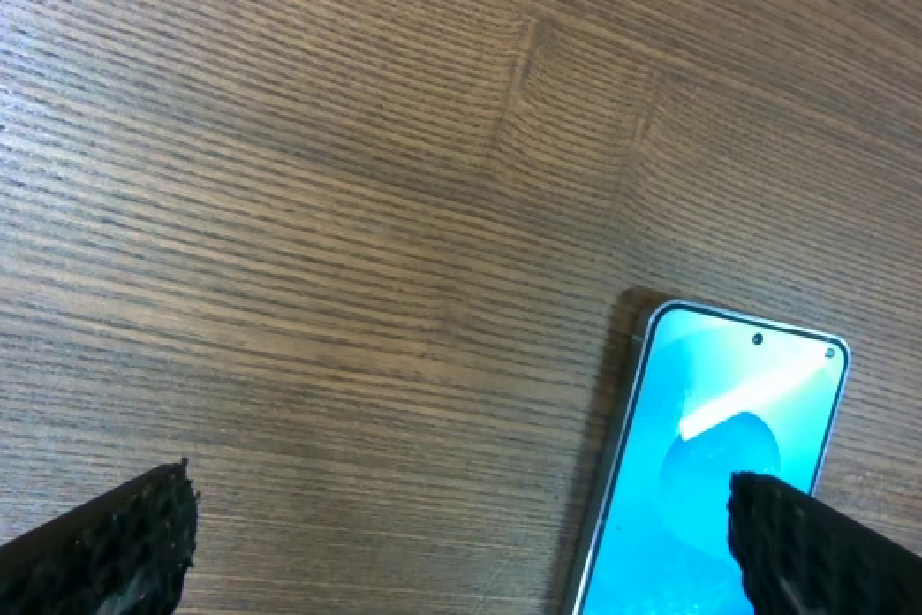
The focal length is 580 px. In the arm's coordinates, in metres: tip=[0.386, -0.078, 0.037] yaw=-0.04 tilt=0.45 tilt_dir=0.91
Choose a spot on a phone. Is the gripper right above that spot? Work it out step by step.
Phone: pixel (732, 387)
Where the gripper would land: (413, 414)
Error right in the image ≈ 0.087 m
Error up in the image ≈ 0.003 m
Image right, in the arm's axes = (cos(yaw), sin(yaw)) = (cos(-0.04), sin(-0.04)) = (0.999, -0.040)
Image up, in the arm's axes = (-sin(yaw), cos(yaw)) = (0.040, 0.999)
Move = error right × image right + error up × image up = 0.087 × (0.999, -0.040) + 0.003 × (0.040, 0.999) = (0.087, 0.000) m
Target = tip + move = (0.386, -0.078) + (0.087, 0.000) = (0.473, -0.078) m
Length of the move = √(0.087² + 0.000²) = 0.087 m
Lined up (within 0.02 m)? 0.087 ≥ 0.02, so no
